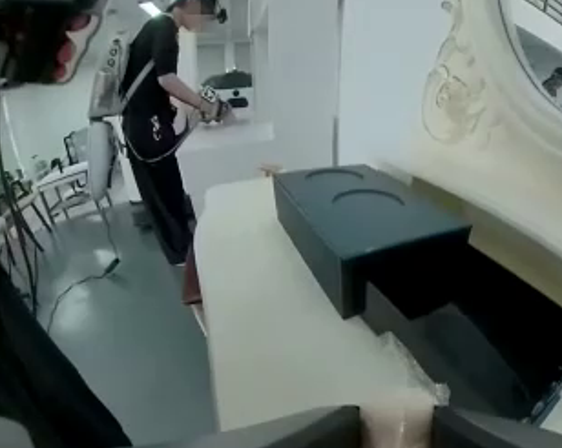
i need the depth for the box at (362, 230)
0.25 m.

How far apart are pixel (239, 71) and the box at (362, 230) in real space, point to point?
2.28 m.

i need the depth for pixel (358, 385)
0.18 m.

Depth check: is pixel (364, 144) in front of pixel (145, 301) from the camera's point of view? Reply YES or NO.
YES.

